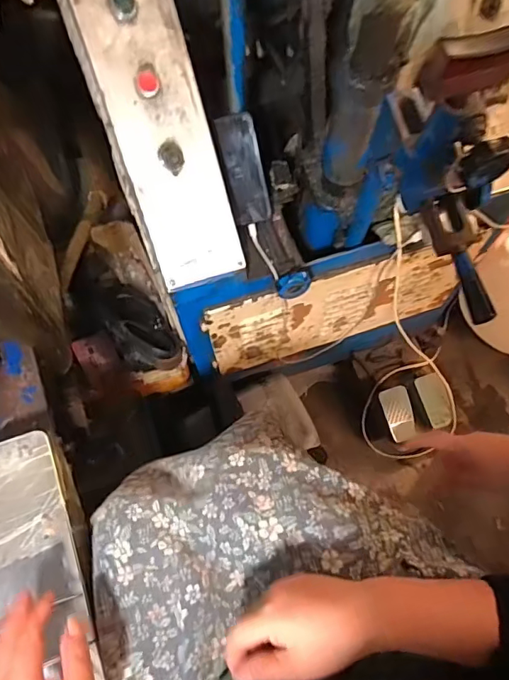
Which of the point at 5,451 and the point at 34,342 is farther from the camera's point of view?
the point at 34,342

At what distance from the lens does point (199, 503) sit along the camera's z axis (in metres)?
0.49

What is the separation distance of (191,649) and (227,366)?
27.39 inches

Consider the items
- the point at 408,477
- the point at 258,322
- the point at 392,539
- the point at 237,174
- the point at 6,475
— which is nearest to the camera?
the point at 392,539

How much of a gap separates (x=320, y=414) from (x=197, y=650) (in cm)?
98.5

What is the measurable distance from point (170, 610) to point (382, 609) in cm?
20.9

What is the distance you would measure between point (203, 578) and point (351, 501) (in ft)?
0.58

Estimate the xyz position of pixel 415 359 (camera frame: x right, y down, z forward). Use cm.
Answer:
(45.4, 6.1, 137.3)

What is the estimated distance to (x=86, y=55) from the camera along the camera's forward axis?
0.73m

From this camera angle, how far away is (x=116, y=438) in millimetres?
1008

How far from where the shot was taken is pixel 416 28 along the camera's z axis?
72.2 centimetres

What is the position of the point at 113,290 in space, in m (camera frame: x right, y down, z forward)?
(-0.291, -0.095, 1.093)

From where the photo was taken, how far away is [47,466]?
1.822 feet

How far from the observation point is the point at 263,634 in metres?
0.37

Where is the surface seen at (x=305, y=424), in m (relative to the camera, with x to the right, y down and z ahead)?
(0.123, 0.205, 1.163)

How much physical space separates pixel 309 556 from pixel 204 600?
0.11m

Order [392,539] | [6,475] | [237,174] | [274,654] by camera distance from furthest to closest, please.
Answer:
1. [237,174]
2. [6,475]
3. [392,539]
4. [274,654]

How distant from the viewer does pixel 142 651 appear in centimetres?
44.2

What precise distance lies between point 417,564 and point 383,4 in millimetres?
571

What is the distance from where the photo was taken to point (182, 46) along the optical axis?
28.55 inches

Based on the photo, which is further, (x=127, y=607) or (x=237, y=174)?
(x=237, y=174)

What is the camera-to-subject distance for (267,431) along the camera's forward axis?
604mm

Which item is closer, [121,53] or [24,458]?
[24,458]
